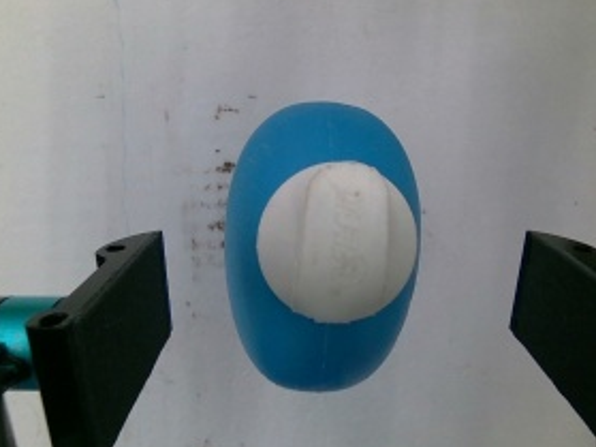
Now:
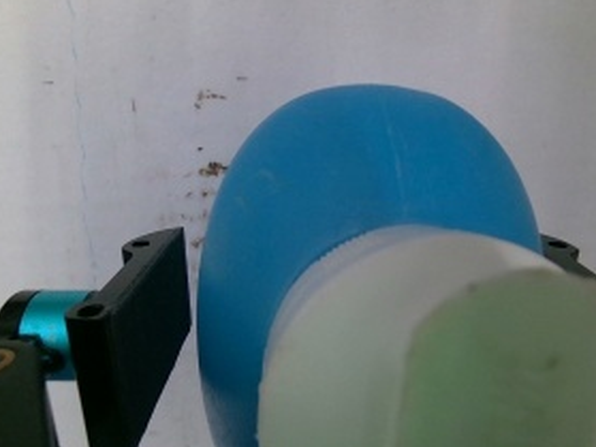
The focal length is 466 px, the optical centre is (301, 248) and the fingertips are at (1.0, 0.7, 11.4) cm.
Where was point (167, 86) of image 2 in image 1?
[193, 101]
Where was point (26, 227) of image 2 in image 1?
[78, 210]
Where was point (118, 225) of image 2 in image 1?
[150, 210]
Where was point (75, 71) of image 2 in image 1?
[123, 88]
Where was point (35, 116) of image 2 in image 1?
[89, 122]
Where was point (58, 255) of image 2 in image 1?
[101, 232]
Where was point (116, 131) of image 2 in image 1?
[152, 135]
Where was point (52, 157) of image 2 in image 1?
[101, 154]
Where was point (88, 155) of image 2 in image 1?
[129, 153]
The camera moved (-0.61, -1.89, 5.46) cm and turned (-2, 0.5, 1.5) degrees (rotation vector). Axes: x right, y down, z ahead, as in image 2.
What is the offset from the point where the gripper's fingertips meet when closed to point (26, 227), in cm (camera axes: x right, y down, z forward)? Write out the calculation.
Match in image 1: (78, 210)
Lens distortion: small
Corrected for the turn = (78, 210) rotated by (2, -0.5, -1.5) degrees = (71, 199)
Parallax in x = 71 - 26 = 45 px
Pixels from centre = 71 - 301 = -230 px
Depth = (focal length * move right - pixels from centre * move ahead) / parallax = (466 * (-0.61) - (-230) * 5.46) / 45 = (-284.26 - (-1255.8)) / 45 = 971.54 / 45 = 21.6 cm
Right of the camera = (x - centre x) * depth / focal length = (26 - 301) * 21.6 / 466 = -12.7 cm
Down from the camera = (y - centre y) * depth / focal length = (227 - 248) * 21.6 / 466 = -1.0 cm
Offset = (right, down, depth) - fingertips = (-12.7, -1.0, 21.6) - (1.0, 0.7, 11.4) = (-13.7, -1.7, 10.2) cm
Between the fingers? no
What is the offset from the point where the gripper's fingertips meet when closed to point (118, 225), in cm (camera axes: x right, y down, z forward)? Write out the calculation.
Match in image 1: (150, 210)
Lens distortion: small
Corrected for the turn = (150, 210) rotated by (2, -0.5, -1.5) degrees = (144, 197)
Parallax in y = 197 - 225 = -28 px
Pixels from centre = 197 - 248 = -51 px
Depth = (focal length * move down - pixels from centre * move ahead) / parallax = (466 * (-1.89) - (-51) * 5.46) / (-28) = (-880.74 - (-278.46)) / (-28) = -602.28 / (-28) = 21.5 cm
Right of the camera = (x - centre x) * depth / focal length = (118 - 301) * 21.5 / 466 = -8.4 cm
Down from the camera = (y - centre y) * depth / focal length = (225 - 248) * 21.5 / 466 = -1.1 cm
Offset = (right, down, depth) - fingertips = (-8.4, -1.1, 21.5) - (1.0, 0.7, 11.4) = (-9.4, -1.8, 10.1) cm
Between the fingers? no
